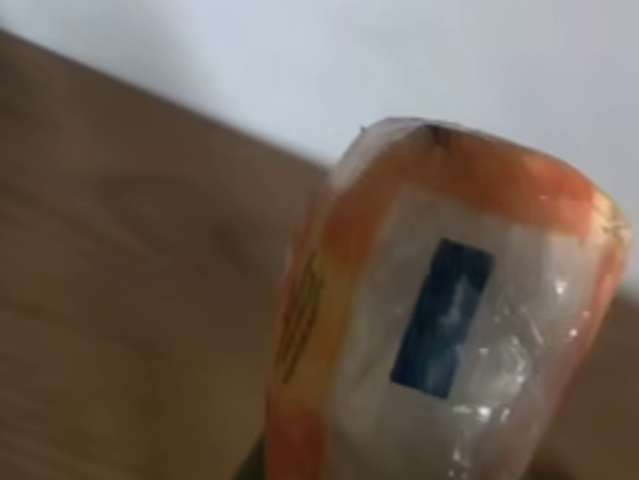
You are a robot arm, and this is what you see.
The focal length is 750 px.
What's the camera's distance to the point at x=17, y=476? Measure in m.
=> It's about 0.433 m away.
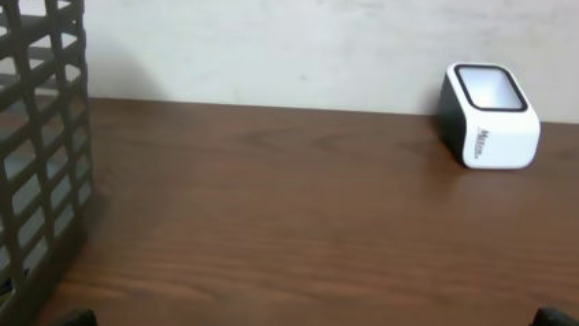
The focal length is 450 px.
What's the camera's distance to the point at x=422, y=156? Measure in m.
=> It's about 0.514 m away.
